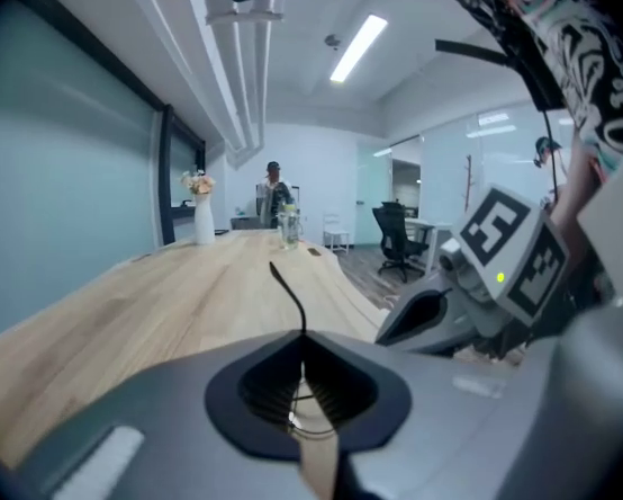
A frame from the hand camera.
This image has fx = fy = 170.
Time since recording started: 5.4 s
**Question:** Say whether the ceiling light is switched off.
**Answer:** No, it is on.

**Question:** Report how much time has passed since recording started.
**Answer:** 5.4 s

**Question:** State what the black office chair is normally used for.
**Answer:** It is used for sitting on, usually while working at a desk.

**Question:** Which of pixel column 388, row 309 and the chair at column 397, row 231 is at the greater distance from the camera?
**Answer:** the chair at column 397, row 231

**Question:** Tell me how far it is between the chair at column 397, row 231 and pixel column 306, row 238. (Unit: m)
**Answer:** 1.82 meters

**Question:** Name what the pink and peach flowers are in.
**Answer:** A white vase

